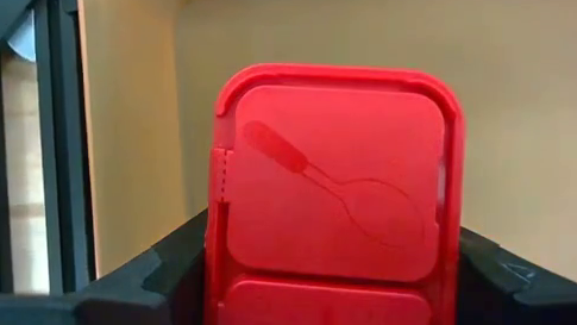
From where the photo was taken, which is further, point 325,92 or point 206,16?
point 206,16

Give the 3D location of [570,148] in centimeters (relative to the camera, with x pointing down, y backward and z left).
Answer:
(-0.6, -16.2, -11.7)

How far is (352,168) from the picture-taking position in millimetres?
71

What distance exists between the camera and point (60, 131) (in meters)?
0.168

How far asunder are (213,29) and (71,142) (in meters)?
0.080

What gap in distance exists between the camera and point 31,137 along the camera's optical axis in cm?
18.0

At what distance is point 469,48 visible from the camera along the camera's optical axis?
0.531 feet

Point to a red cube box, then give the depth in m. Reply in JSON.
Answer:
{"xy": [333, 210], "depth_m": 0.071}

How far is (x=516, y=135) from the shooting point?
162 millimetres

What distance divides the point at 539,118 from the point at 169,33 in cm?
16.3

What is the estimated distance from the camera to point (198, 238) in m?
0.079

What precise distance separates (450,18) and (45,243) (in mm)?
209

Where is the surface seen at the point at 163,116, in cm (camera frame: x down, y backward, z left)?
(-2.0, -16.3, 5.4)

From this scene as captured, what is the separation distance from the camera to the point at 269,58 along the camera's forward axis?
6.56 inches

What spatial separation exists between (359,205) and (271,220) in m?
0.016

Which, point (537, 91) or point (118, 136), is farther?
point (537, 91)

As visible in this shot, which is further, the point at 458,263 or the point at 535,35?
the point at 535,35

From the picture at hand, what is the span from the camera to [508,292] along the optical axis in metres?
0.061
